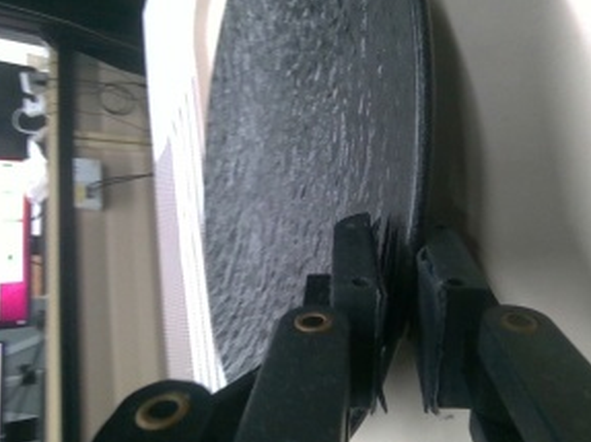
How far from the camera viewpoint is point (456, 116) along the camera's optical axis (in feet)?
0.399

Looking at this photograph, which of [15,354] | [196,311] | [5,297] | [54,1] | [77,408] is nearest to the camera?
[196,311]

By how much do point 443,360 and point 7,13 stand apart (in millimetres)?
1544

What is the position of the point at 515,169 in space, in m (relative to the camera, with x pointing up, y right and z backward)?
(0.013, 0.054, -0.104)

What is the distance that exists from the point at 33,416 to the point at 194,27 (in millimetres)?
1750

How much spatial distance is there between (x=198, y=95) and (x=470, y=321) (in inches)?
12.39

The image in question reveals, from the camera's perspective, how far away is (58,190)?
3.946 ft

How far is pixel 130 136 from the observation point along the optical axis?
5.409ft

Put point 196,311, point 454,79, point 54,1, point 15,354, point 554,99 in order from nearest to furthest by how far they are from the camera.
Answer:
point 554,99
point 454,79
point 196,311
point 54,1
point 15,354

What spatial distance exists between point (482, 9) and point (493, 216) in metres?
0.055

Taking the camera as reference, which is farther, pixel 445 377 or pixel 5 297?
pixel 5 297

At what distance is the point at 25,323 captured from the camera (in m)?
1.612

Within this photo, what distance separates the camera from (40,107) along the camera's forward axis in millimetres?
1682

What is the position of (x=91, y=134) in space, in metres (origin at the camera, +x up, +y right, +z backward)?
(0.291, -0.678, -1.585)

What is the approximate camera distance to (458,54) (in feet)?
0.397

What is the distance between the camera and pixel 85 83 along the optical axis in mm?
1640

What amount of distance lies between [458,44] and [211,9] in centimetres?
24.5

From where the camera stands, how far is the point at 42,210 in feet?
5.545

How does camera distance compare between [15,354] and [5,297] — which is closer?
[5,297]

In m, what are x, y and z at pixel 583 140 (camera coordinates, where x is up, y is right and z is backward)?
(0.017, 0.061, -0.088)

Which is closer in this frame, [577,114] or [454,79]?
[577,114]

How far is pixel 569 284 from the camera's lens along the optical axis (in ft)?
0.301

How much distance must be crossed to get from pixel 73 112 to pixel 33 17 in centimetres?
26.2
